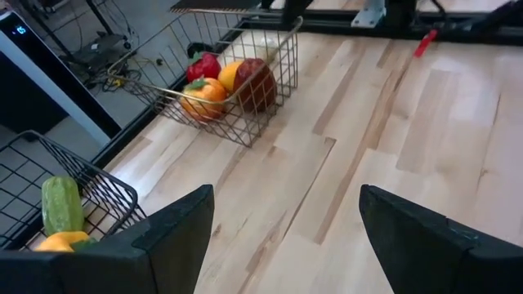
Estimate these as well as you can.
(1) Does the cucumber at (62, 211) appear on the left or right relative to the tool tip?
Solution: left
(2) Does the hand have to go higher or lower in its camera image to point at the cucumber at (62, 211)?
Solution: down
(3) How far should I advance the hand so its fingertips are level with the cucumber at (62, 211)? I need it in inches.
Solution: 8.7 inches
